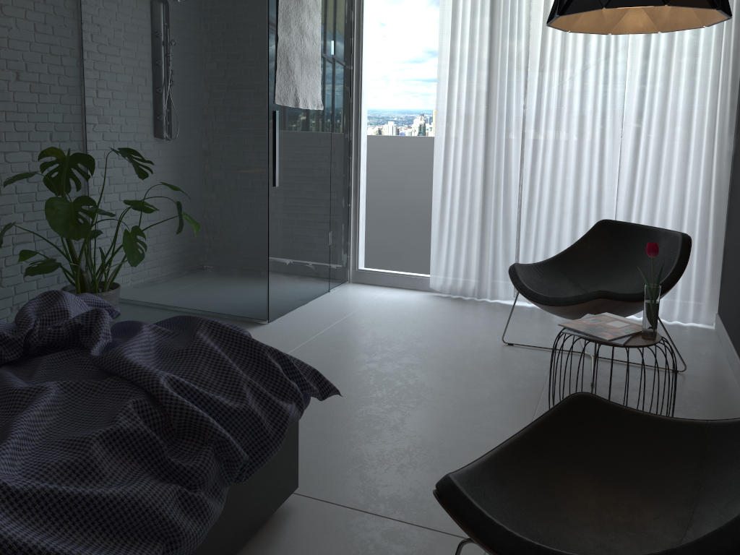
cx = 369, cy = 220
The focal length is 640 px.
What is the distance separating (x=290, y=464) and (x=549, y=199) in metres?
2.79

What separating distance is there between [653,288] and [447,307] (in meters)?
2.09

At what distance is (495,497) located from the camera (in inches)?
57.2

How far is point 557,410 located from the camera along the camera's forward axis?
1741mm

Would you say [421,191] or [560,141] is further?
[421,191]

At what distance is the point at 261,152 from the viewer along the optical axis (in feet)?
12.2

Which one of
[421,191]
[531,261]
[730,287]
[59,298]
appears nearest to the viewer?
[59,298]

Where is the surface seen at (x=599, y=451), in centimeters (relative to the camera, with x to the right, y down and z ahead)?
(60, 60, 166)

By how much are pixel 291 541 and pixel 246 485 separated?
0.24m

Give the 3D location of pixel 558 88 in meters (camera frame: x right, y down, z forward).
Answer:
(1.21, -0.85, 4.10)

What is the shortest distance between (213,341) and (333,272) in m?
2.98

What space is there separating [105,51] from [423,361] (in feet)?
9.09

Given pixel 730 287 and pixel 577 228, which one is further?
pixel 577 228

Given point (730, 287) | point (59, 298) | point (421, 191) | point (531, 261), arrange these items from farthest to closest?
point (421, 191)
point (531, 261)
point (730, 287)
point (59, 298)

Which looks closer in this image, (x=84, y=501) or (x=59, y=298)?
(x=84, y=501)

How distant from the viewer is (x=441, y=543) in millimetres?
1833

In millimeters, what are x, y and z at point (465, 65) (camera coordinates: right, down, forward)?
(656, -1063, 4372)

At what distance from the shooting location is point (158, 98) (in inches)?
155

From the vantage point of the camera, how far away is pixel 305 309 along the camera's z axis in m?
4.17

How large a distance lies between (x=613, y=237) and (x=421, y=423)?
1.72m

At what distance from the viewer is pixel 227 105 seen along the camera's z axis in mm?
3765

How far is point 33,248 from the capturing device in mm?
3913

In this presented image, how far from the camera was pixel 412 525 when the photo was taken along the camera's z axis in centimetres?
191
